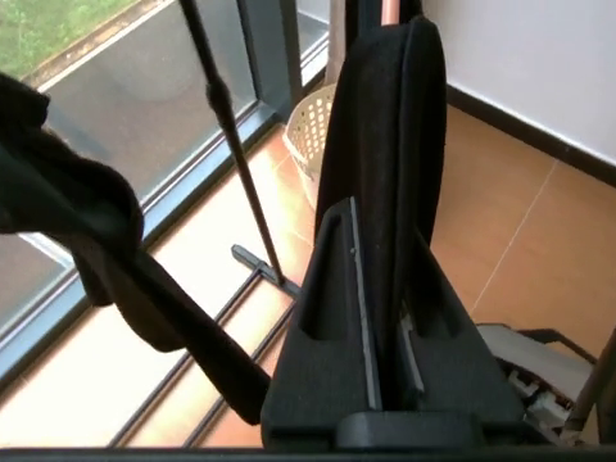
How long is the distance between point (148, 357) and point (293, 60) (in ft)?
3.490

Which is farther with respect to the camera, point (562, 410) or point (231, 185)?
point (231, 185)

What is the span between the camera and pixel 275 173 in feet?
5.255

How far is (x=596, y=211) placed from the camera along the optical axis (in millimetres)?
1419

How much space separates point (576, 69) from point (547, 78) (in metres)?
0.102

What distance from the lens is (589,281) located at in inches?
50.78

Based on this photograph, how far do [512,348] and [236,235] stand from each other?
3.069ft

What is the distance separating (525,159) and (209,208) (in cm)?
121.0

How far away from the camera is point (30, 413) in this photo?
1.253 meters

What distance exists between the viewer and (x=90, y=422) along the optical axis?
1222mm

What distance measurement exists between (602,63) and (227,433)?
1.600 meters

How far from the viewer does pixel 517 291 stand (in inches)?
50.77

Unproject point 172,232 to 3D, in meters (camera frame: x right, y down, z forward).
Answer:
(-0.474, 0.007, 1.502)

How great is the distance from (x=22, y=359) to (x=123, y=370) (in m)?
0.303

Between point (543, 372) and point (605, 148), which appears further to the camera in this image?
point (605, 148)

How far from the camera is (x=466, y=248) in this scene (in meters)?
1.384

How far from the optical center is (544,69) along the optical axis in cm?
139.8

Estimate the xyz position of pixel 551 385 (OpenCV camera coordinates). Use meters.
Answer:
(0.571, 0.364, 0.935)

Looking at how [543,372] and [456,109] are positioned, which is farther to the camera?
[456,109]

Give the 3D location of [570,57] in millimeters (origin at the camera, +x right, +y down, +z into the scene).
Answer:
(865, -574, 1308)

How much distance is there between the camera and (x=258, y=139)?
65.64 inches
